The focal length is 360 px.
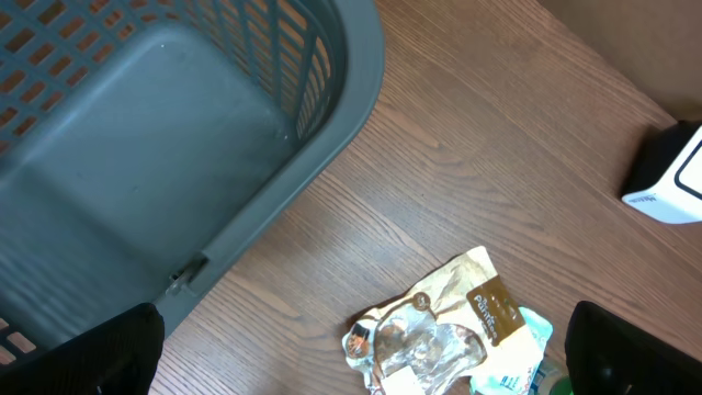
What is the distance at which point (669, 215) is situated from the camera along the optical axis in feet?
1.575

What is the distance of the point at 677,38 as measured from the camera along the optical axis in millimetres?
437

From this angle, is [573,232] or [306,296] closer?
[306,296]

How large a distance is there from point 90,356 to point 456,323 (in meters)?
0.433

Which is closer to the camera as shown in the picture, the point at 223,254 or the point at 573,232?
the point at 223,254

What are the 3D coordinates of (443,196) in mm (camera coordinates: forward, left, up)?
(472, -119, 3)

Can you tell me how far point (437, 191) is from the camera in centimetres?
47.2

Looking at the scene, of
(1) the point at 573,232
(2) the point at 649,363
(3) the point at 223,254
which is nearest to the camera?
(2) the point at 649,363

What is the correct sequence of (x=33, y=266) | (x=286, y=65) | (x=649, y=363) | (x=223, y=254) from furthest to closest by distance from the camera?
(x=33, y=266), (x=286, y=65), (x=223, y=254), (x=649, y=363)

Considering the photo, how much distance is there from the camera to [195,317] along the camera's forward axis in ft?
1.404

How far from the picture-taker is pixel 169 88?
0.430m

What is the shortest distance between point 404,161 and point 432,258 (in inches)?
5.19

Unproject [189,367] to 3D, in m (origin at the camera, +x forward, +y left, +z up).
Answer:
(0.425, 0.198, -0.202)

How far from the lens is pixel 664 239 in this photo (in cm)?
50.9

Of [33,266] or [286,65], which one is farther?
[33,266]

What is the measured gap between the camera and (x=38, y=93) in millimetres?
367

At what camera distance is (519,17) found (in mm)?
499

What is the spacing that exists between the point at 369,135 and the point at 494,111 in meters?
0.178

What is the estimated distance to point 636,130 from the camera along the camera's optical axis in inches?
20.18

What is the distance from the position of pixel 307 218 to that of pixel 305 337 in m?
0.147

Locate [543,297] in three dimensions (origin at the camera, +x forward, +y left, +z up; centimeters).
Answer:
(48.3, -25.9, -13.5)

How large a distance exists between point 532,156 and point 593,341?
0.461 m
